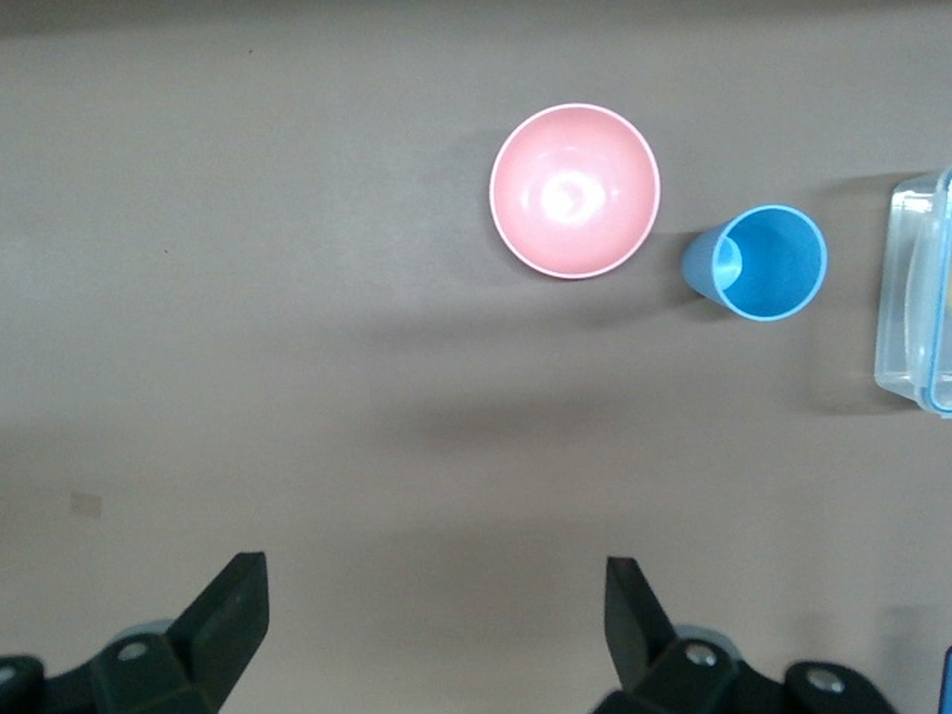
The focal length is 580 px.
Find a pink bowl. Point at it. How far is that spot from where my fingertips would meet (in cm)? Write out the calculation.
Where the fingertips would meet: pixel (441, 568), depth ≈ 16.4 cm
Pink bowl: pixel (573, 185), depth ≈ 49.1 cm
Forward = object depth − fingertip depth = 49.1 − 16.4 = 32.7 cm
Right of the fingertips ≈ 9.1 cm
Down from the fingertips ≈ -20.8 cm
Straight-line distance = √(forward² + right² + down²) = √(32.7² + 9.1² + (-20.8)²) = 39.8 cm
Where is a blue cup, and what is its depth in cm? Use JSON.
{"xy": [759, 264], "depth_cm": 48.6}
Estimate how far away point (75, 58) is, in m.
0.49
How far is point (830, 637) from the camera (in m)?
0.58
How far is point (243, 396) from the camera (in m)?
0.54
